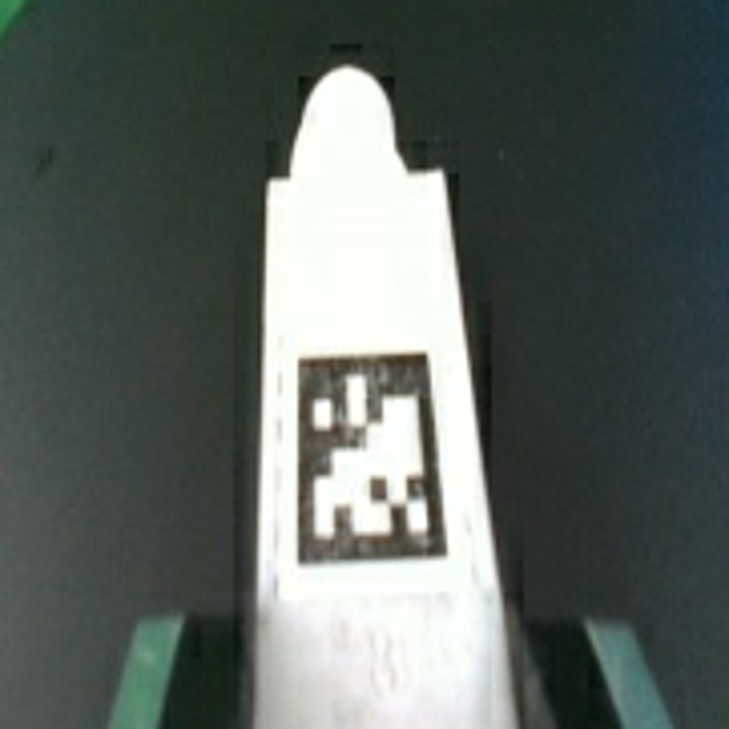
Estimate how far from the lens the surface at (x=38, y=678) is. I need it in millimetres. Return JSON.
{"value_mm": 114}
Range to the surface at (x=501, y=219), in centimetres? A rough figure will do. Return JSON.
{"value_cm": 15}
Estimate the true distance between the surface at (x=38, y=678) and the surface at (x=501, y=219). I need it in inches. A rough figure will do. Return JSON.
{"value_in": 4}
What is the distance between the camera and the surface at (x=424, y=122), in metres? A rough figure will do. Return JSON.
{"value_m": 0.17}
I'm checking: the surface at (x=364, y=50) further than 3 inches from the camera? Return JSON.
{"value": true}
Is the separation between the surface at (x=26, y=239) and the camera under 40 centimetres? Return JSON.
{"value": true}
